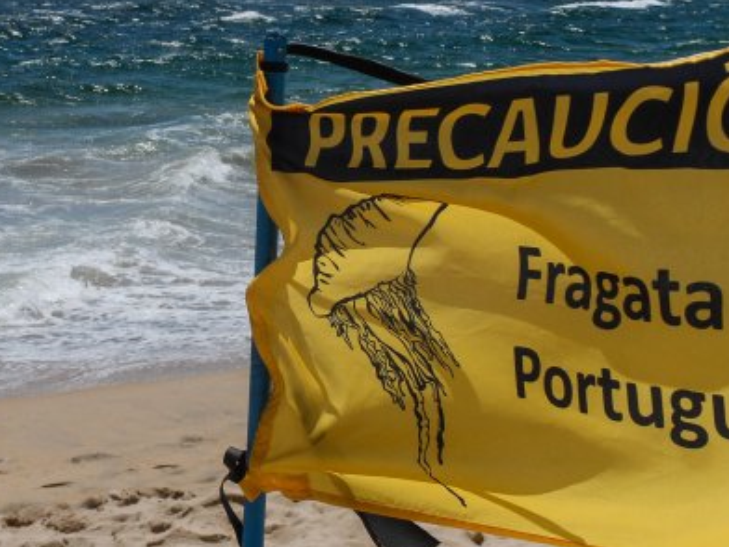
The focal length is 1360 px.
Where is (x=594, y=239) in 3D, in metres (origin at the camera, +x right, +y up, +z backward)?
(0.37, 0.06, -2.22)

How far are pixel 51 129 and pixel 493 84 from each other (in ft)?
69.6

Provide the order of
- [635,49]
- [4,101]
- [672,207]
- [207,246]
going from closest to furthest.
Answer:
1. [672,207]
2. [207,246]
3. [4,101]
4. [635,49]

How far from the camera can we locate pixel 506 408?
7.52 feet

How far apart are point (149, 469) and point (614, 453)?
4.88 meters

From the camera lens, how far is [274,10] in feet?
183

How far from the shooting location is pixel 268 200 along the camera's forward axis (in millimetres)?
2572

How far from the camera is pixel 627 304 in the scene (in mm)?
2206

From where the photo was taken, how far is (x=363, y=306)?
2467 mm

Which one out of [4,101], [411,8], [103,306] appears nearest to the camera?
[103,306]

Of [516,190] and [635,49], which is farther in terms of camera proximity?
[635,49]

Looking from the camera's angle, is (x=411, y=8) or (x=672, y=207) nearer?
(x=672, y=207)

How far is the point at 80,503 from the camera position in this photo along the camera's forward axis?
6.28 m

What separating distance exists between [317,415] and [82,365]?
7.02 m

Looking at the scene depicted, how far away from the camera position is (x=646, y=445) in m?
2.17

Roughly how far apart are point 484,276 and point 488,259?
30 mm

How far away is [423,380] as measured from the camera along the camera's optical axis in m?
2.38

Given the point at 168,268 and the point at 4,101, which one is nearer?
the point at 168,268

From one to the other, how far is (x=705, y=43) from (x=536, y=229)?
124ft

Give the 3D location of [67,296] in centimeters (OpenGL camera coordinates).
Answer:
(-245, -19, -1110)

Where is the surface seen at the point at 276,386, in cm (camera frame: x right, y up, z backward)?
(-16, -21, -251)

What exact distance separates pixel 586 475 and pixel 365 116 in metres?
0.75

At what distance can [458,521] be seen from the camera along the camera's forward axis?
2.25 metres
